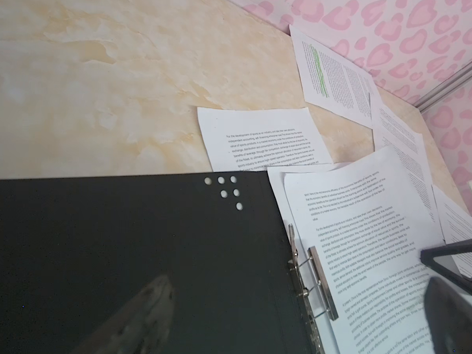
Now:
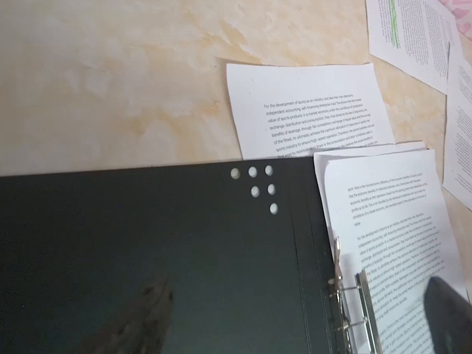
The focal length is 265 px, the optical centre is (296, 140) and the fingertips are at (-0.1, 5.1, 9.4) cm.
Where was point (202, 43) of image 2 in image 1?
[178, 96]
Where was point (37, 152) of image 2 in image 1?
[67, 164]
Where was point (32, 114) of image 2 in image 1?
[63, 141]
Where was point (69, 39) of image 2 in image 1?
[88, 95]
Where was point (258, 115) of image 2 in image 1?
[222, 142]
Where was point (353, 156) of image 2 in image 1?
[304, 172]
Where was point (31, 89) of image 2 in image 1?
[63, 125]
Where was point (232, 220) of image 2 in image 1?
[207, 214]
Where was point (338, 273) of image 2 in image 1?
[294, 252]
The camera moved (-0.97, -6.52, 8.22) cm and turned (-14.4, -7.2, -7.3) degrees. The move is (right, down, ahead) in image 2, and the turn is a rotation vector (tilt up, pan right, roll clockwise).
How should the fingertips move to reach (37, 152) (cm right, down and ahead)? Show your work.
In image 1: (67, 164)
Lens distortion: small
With the camera's turn undone = (67, 164) rotated by (14.4, 7.2, 7.3) degrees = (119, 73)
Parallax in x = 119 - 37 = 82 px
Pixels from centre = 119 - 296 = -177 px
Depth = (focal length * move right - pixels from centre * move ahead) / parallax = (265 * (-0.97) - (-177) * 8.22) / 82 = (-257.05 - (-1454.94)) / 82 = 1197.89 / 82 = 14.6 cm
Right of the camera = (x - centre x) * depth / focal length = (37 - 296) * 14.6 / 265 = -14.3 cm
Down from the camera = (y - centre y) * depth / focal length = (152 - 140) * 14.6 / 265 = 0.7 cm
From the fingertips = (right, down, depth) - fingertips = (-14.3, 0.7, 14.6) - (-0.1, 5.1, 9.4) = (-14.2, -4.4, 5.2) cm
Would the fingertips close on that exact spot? no
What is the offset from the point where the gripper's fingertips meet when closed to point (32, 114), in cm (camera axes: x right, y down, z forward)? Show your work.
In image 1: (63, 141)
Lens distortion: small
With the camera's turn undone = (63, 141) rotated by (14.4, 7.2, 7.3) degrees = (114, 50)
Parallax in x = 114 - 32 = 82 px
Pixels from centre = 114 - 296 = -182 px
Depth = (focal length * move right - pixels from centre * move ahead) / parallax = (265 * (-0.97) - (-182) * 8.22) / 82 = (-257.05 - (-1496.04)) / 82 = 1238.99 / 82 = 15.1 cm
Right of the camera = (x - centre x) * depth / focal length = (32 - 296) * 15.1 / 265 = -15.0 cm
Down from the camera = (y - centre y) * depth / focal length = (114 - 140) * 15.1 / 265 = -1.5 cm
From the fingertips = (right, down, depth) - fingertips = (-15.0, -1.5, 15.1) - (-0.1, 5.1, 9.4) = (-14.9, -6.6, 5.7) cm
Would the fingertips close on that exact spot? no
